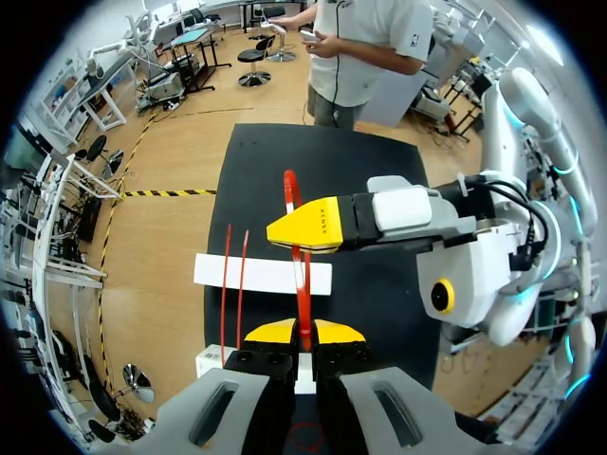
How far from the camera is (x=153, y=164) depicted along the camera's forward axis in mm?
1329

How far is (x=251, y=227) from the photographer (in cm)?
50.6

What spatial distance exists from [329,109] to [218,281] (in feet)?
2.35

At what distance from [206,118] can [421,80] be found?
1933 millimetres

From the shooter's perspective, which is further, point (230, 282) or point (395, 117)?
point (395, 117)

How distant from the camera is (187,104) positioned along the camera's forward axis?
153.9 cm

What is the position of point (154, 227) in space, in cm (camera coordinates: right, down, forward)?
(-117.1, -4.9, 120.2)

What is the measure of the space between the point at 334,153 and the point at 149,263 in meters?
1.45

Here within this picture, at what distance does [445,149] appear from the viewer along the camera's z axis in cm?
176.9

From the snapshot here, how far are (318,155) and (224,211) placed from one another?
1.062 feet

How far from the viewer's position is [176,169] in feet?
4.40

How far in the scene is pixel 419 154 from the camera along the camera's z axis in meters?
0.65

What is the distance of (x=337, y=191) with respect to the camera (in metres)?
0.56

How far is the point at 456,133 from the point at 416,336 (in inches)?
105.29

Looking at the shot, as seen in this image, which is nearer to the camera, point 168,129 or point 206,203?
point 206,203

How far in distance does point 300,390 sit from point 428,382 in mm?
460

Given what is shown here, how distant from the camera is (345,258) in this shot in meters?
0.51

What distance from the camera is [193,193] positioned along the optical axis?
4.281 ft

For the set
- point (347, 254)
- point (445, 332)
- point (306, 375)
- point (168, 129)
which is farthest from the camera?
point (168, 129)

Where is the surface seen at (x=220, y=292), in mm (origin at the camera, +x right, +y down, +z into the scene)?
(-218, 145, 453)

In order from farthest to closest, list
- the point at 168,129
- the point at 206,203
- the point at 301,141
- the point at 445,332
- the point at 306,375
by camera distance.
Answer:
the point at 168,129, the point at 206,203, the point at 445,332, the point at 301,141, the point at 306,375

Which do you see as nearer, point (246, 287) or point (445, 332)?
point (246, 287)

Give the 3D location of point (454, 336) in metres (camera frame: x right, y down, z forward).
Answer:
(0.933, 0.654, 0.898)
